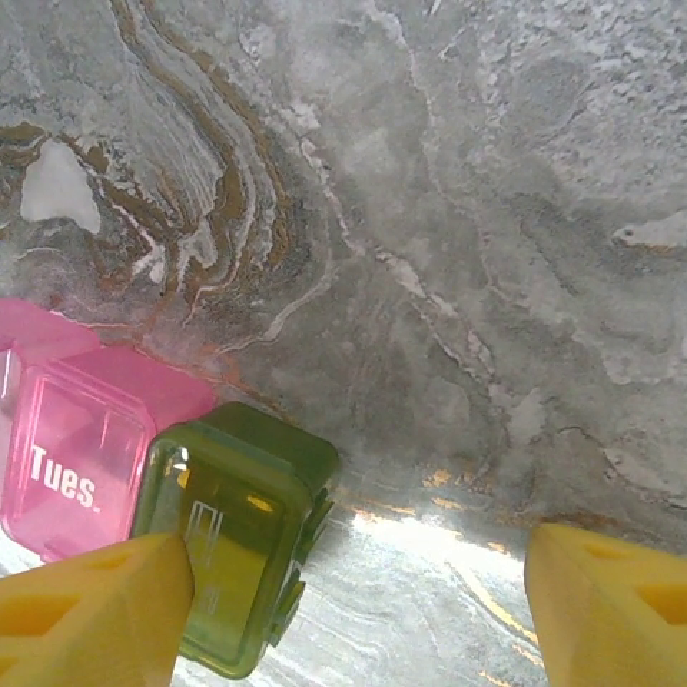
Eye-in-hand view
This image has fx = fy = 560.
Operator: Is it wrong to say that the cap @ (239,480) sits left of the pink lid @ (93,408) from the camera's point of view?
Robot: Yes.
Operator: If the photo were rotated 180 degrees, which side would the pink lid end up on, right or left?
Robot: Right.
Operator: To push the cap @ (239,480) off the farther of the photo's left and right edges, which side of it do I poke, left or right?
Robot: Left.
